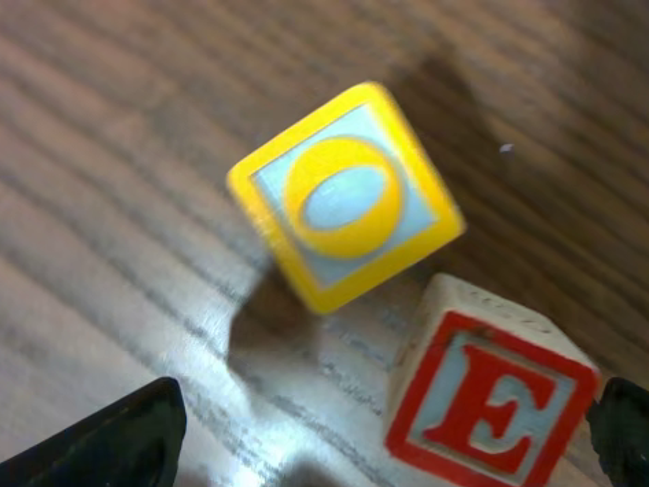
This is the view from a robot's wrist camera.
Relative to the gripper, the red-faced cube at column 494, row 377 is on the right.
